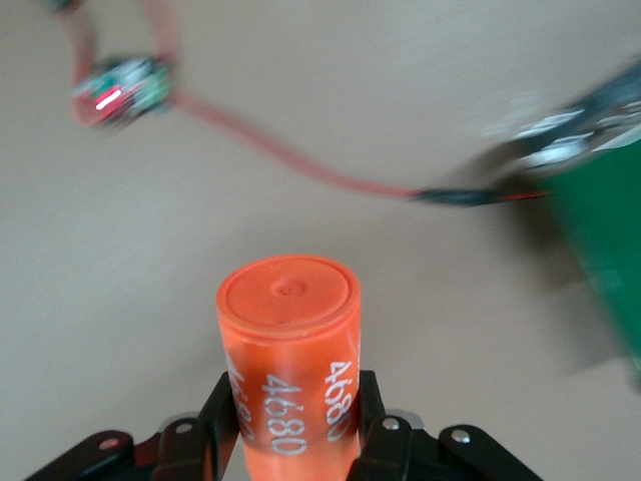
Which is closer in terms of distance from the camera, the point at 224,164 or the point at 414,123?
the point at 414,123

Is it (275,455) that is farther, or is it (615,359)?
(615,359)

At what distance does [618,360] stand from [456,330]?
124 mm

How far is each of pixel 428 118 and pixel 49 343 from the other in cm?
37.0

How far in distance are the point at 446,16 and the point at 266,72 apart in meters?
0.12

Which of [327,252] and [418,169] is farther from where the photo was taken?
[327,252]

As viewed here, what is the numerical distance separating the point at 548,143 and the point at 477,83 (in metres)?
0.08

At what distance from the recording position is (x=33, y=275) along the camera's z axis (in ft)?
1.08

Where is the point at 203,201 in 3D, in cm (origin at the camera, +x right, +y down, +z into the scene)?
(-9.2, -3.3, 29.7)

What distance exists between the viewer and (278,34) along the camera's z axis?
262 mm

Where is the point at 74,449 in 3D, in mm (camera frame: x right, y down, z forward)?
(-68, 56, 105)

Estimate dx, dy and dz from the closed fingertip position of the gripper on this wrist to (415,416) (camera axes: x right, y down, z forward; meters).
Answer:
(0.081, 0.070, 0.134)

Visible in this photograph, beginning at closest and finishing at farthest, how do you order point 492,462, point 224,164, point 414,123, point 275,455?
point 492,462
point 275,455
point 414,123
point 224,164

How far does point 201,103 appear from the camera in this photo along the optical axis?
278mm

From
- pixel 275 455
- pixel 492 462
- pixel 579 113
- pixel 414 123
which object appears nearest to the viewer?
pixel 492 462

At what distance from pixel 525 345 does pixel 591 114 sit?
0.18 meters

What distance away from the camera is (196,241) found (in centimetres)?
30.5

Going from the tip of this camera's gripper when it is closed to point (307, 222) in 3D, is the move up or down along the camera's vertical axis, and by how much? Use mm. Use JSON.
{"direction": "up", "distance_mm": 79}

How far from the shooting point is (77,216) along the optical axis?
31.1 centimetres

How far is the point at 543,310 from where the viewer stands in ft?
0.95

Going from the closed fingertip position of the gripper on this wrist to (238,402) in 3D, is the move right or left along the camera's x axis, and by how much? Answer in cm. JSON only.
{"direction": "left", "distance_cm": 1.8}

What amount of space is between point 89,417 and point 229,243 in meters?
0.23

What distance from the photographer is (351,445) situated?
136 millimetres

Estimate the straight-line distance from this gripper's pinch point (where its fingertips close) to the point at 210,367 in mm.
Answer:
195

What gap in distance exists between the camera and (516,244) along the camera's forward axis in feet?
0.92

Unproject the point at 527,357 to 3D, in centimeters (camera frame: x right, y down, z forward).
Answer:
(15.9, 8.8, 30.1)

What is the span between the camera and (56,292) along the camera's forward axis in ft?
1.08
